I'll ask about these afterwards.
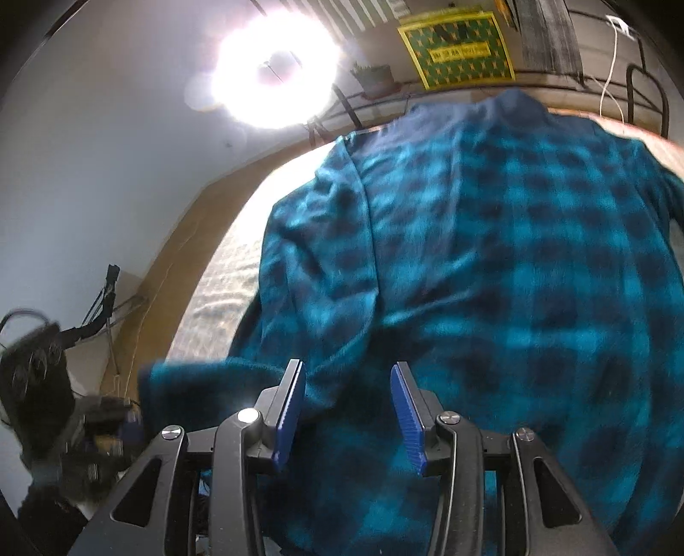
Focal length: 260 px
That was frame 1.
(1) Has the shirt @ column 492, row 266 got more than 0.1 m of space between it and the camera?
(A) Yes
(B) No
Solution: A
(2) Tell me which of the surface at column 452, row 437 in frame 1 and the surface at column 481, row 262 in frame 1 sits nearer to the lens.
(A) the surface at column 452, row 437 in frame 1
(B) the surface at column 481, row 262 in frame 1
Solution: A
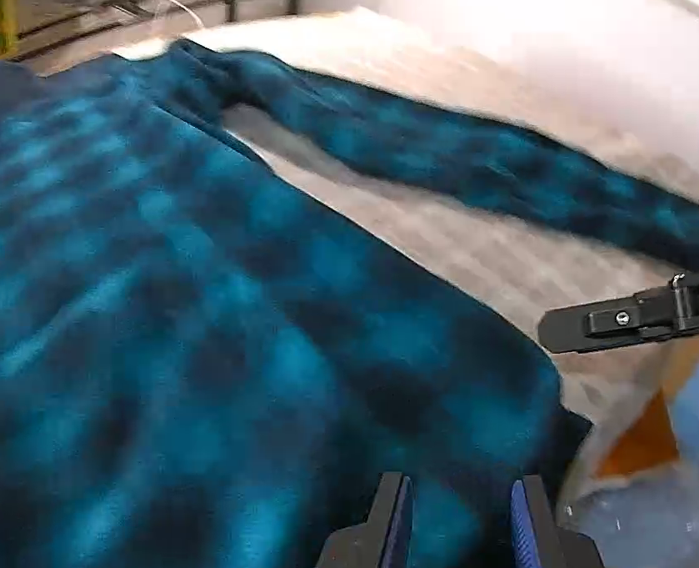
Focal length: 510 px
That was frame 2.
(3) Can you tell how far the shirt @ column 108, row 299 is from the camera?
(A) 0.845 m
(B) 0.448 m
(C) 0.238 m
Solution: C
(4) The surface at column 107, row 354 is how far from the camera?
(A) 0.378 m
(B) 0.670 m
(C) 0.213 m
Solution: C
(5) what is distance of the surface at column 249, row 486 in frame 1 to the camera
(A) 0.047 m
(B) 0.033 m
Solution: A
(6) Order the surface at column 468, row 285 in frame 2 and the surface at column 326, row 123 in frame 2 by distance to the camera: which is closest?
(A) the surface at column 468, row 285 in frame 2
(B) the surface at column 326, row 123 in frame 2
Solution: A
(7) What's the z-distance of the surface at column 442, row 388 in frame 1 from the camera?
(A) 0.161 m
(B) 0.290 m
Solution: A
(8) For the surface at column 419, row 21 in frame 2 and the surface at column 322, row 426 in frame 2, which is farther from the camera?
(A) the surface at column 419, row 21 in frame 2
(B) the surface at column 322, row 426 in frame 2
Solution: A
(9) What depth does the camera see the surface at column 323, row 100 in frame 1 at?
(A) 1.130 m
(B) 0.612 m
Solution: B
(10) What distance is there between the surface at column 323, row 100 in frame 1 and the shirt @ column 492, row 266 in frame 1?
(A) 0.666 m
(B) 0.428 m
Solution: A
